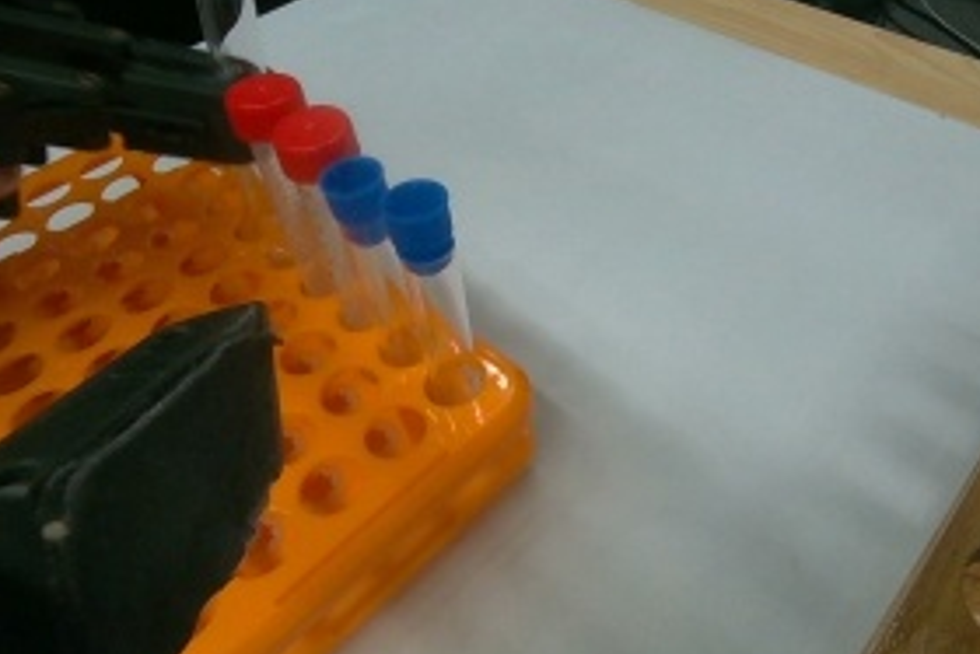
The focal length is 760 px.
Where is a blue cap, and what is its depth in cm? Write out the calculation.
Location: (418, 211)
Endpoints: (413, 180), (425, 273)
Span in the image = sqrt((425 - 413)^2 + (273 - 180)^2) = 94 px
True span ≈ 2.3 cm
Distance from the camera = focal length * true span / span in the image = 760 * 2.3 / 94 = 18.6 cm
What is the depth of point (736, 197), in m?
0.347
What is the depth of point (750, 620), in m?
0.219
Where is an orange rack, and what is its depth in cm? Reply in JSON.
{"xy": [134, 246], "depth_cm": 27.9}
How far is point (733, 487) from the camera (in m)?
0.248
